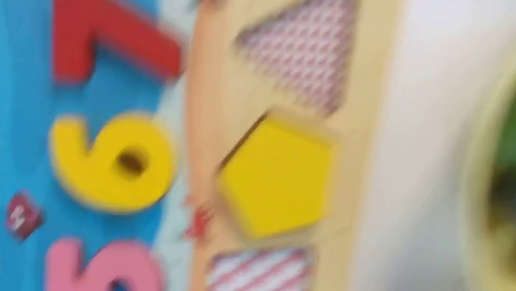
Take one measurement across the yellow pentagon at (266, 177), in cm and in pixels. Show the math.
Actual span ~ 3.3 cm
Edges: (228, 159), (326, 205)
Span in pixels = sqrt((326 - 228)**2 + (205 - 159)**2) = 108 px
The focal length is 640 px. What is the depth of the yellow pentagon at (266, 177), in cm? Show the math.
Distance = focal length * actual span / span in pixels = 640 * 3.3 / 108 = 19.6 cm
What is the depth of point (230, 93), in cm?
19.7
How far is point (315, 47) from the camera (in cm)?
19.1
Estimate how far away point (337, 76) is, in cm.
19.4
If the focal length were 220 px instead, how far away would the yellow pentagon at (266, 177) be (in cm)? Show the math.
Distance = focal length * actual span / span in pixels = 220 * 3.3 / 108 = 6.7 cm
